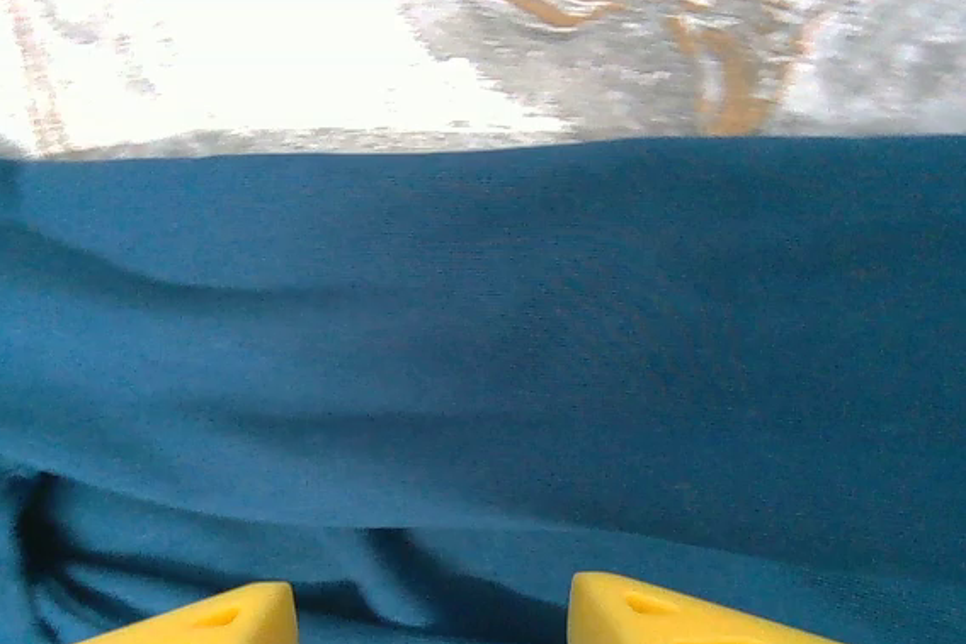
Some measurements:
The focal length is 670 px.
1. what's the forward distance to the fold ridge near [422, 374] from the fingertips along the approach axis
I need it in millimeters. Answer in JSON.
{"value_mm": 60}
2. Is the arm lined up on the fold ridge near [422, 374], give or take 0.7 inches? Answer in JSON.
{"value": true}
